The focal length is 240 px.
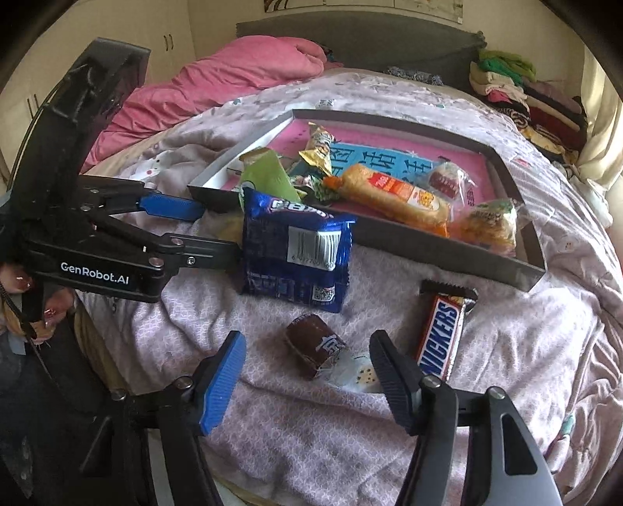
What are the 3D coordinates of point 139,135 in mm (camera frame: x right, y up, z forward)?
(-507, 410, 491)

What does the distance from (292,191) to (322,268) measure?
0.052 metres

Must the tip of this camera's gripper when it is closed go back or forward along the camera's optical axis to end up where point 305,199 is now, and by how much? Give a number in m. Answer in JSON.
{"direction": "forward", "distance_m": 0.027}

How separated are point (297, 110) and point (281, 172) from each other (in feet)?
0.809

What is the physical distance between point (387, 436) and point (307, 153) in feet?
0.731

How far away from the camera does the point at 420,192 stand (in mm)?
163

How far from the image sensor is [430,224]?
0.483ft

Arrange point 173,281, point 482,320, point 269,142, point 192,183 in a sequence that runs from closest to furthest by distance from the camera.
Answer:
1. point 482,320
2. point 173,281
3. point 192,183
4. point 269,142

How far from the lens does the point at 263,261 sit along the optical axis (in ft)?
0.449

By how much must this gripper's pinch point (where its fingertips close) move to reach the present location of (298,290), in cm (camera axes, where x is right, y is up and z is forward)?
(-0.7, 2.6, 1.1)

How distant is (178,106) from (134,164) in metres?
0.365

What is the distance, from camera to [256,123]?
306mm

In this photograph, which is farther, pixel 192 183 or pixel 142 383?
pixel 192 183

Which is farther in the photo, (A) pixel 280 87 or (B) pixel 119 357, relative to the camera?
(A) pixel 280 87

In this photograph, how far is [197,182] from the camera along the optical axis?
19.6cm

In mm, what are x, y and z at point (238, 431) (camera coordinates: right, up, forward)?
(-37, -82, 100)

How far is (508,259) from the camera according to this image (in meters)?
0.113

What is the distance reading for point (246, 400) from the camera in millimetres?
111

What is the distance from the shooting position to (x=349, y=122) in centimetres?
29.0

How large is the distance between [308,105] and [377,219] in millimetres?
392

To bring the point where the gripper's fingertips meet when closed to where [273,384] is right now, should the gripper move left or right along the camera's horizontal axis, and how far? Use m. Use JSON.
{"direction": "left", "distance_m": 0.020}

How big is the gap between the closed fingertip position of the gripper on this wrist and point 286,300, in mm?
32

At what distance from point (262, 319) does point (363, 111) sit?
45.5 centimetres

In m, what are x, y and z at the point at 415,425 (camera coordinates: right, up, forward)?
(0.034, -0.049, 0.059)

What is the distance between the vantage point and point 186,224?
0.609 ft

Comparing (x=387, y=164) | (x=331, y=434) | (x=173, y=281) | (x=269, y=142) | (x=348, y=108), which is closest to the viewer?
(x=331, y=434)

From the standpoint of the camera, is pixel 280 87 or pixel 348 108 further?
pixel 280 87
